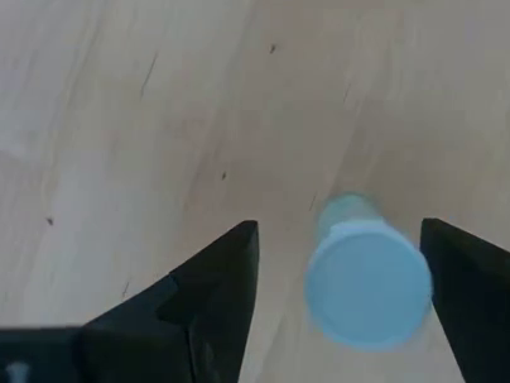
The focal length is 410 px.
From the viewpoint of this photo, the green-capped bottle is eight centimetres away.
